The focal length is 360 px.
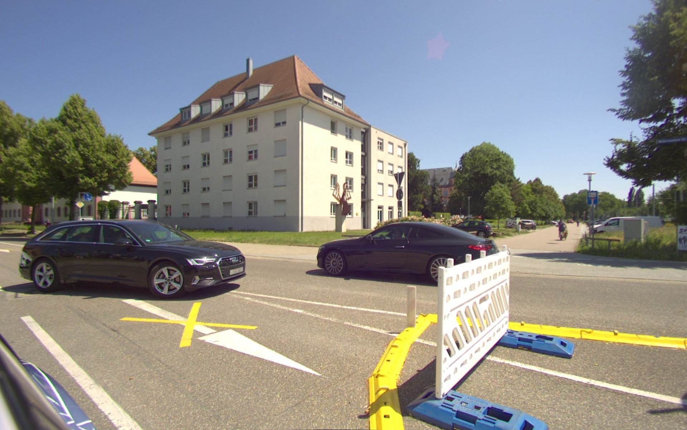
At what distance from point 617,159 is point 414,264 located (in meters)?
14.3

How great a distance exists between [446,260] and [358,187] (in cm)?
3169

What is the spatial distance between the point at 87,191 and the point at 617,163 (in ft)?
114

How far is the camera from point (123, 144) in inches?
1161

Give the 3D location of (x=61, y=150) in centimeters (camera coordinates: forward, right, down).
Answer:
(2737, -2121, -470)

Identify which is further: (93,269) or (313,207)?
(313,207)

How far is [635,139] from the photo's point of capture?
1579cm

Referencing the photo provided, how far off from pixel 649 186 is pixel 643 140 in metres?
2.19

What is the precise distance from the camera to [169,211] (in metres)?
43.4

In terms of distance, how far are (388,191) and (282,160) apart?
56.2ft

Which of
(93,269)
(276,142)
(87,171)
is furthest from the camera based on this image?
(276,142)

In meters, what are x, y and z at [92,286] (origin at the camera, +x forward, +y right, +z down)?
(6.97, -4.81, 1.38)

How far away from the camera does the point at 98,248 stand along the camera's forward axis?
6821 millimetres

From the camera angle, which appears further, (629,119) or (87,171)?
(87,171)

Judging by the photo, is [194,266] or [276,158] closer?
[194,266]

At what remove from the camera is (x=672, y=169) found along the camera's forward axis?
51.0 ft

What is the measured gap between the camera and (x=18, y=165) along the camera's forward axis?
3191 cm

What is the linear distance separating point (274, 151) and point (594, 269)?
27.4 meters

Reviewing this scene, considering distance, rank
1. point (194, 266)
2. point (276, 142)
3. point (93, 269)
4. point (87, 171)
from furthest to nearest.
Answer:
point (276, 142), point (87, 171), point (93, 269), point (194, 266)

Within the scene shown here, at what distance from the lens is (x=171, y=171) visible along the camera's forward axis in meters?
42.8

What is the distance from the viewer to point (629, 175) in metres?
16.8

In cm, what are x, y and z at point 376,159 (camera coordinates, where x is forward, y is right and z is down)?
(4282, 456, -628)

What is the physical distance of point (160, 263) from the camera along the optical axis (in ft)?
21.6
